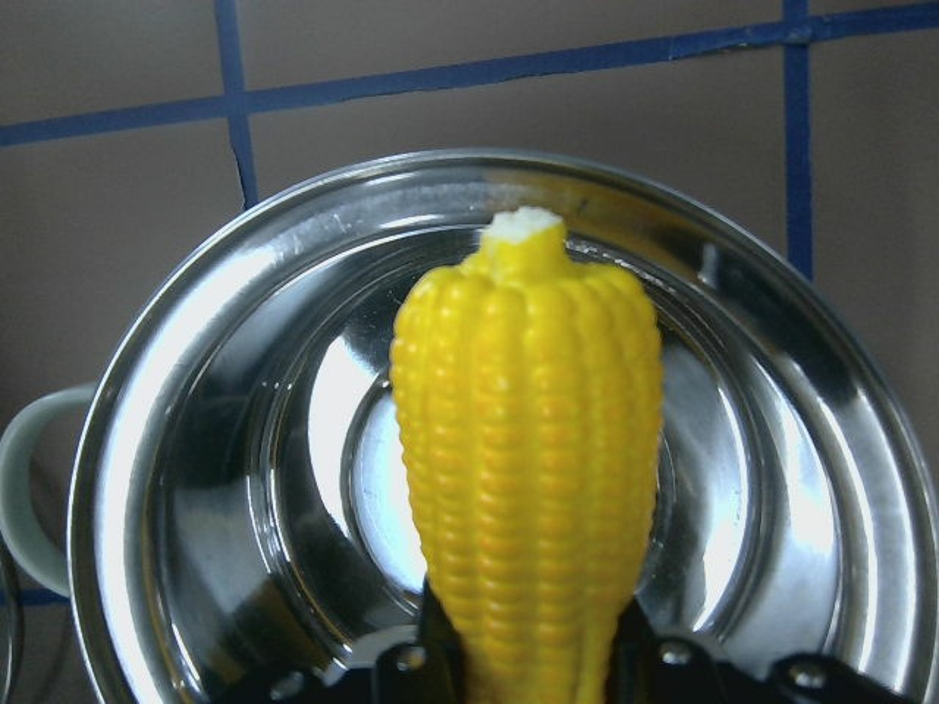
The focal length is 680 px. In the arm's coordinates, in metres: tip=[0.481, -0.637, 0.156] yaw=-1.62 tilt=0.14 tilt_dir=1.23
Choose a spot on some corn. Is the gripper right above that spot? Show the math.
Corn: at (525, 367)
Going straight down, the gripper lands at: (523, 599)
Error right in the image ≈ 0.004 m
Error up in the image ≈ 0.058 m
Image right, in the arm's axes = (cos(yaw), sin(yaw)) = (cos(-1.62), sin(-1.62)) = (-0.049, -0.999)
Image up, in the arm's axes = (-sin(yaw), cos(yaw)) = (0.999, -0.049)
Move = error right * image right + error up * image up = 0.004 * (-0.049, -0.999) + 0.058 * (0.999, -0.049) = (0.058, -0.007) m
Goal = tip + move = (0.481, -0.637) + (0.058, -0.007) = (0.539, -0.644) m
Distance to move = sqrt(0.058^2 + (-0.007)^2) = 0.058 m
Lined up (within 0.02 m)? 0.058 >= 0.02, so no
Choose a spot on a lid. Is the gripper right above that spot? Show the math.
Lid: at (245, 541)
Going straight down, the gripper lands at: (523, 599)
Error right in the image ≈ -0.111 m
Error up in the image ≈ -0.016 m (as if seen from straight overhead; perspective puts the point's pixel above the landing spot)
Image right, in the arm's axes = (cos(yaw), sin(yaw)) = (cos(-1.62), sin(-1.62)) = (-0.049, -0.999)
Image up, in the arm's axes = (-sin(yaw), cos(yaw)) = (0.999, -0.049)
Move = error right * image right + error up * image up = -0.111 * (-0.049, -0.999) + (-0.016) * (0.999, -0.049) = (-0.011, 0.112) m
Goal = tip + move = (0.481, -0.637) + (-0.011, 0.112) = (0.470, -0.525) m
Distance to move = sqrt((-0.011)^2 + 0.112^2) = 0.113 m
Lined up (within 0.02 m)? 0.113 >= 0.02, so no
